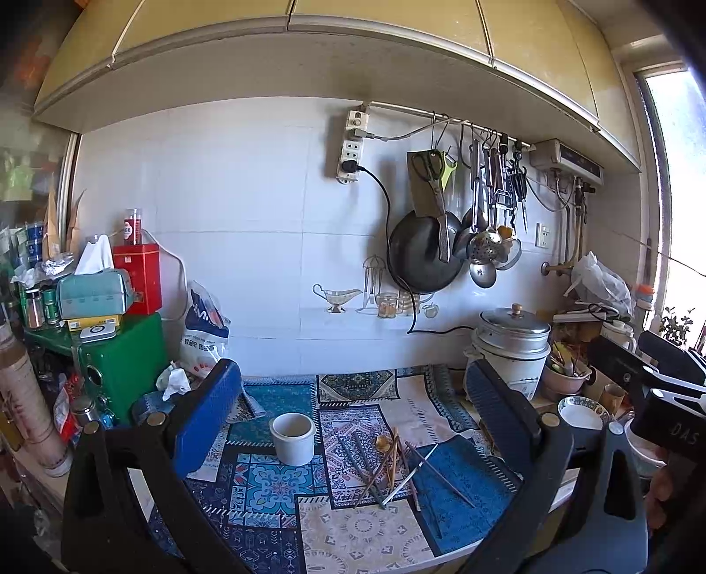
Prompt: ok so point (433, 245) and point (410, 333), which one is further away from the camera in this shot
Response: point (410, 333)

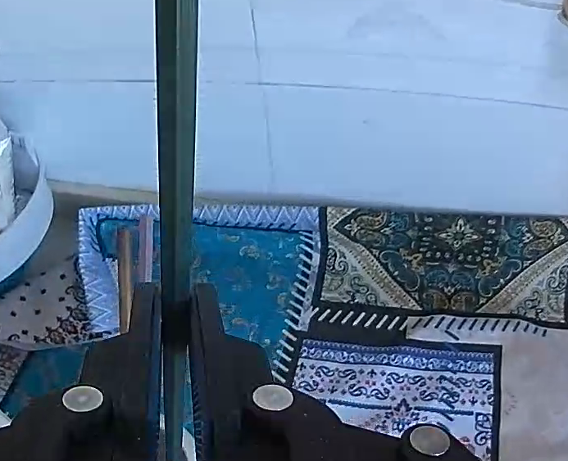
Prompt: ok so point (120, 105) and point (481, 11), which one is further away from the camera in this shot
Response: point (120, 105)

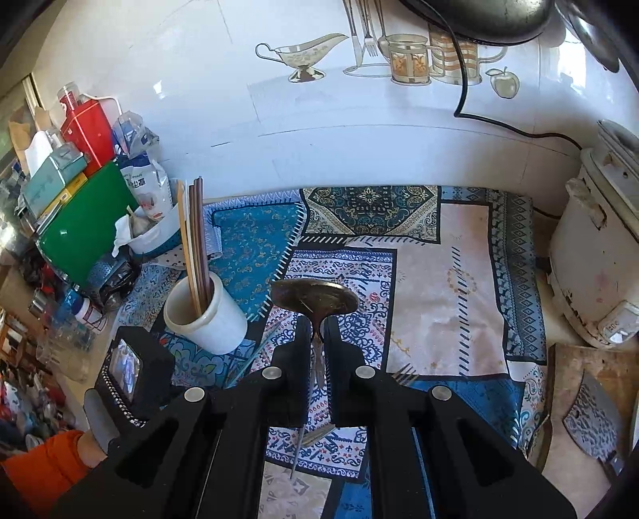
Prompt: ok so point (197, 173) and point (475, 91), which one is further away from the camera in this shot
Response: point (197, 173)

